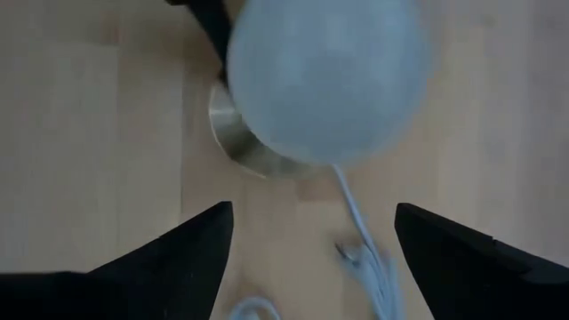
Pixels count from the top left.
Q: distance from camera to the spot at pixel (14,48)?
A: 18.6 cm
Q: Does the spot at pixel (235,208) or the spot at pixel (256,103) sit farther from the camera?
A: the spot at pixel (235,208)
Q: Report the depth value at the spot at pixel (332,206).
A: 23.2 cm
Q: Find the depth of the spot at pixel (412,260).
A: 9.4 cm
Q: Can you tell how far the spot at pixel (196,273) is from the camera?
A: 7.4 cm
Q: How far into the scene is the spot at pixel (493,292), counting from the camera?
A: 6.1 cm
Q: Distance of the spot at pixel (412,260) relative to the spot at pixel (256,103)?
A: 7.4 cm
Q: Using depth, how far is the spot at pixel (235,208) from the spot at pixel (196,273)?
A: 14.4 cm
